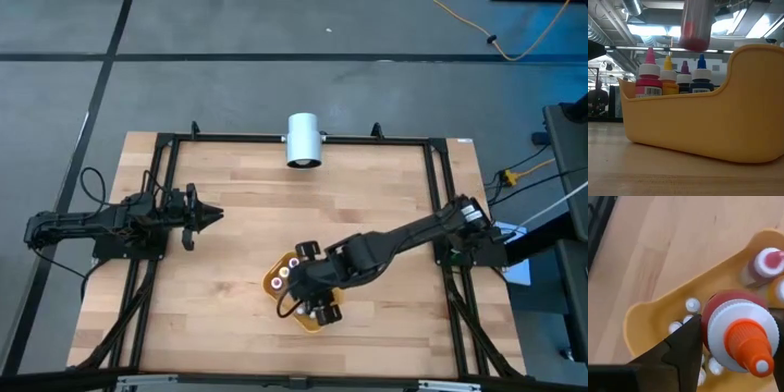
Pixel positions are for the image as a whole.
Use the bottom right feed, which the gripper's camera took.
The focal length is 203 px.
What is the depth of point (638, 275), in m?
0.28
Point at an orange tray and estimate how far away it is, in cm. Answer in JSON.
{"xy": [645, 326], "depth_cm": 24.3}
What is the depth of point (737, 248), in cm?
28.6
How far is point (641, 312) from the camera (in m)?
0.22
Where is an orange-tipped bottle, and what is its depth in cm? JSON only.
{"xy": [740, 337], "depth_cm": 6.9}
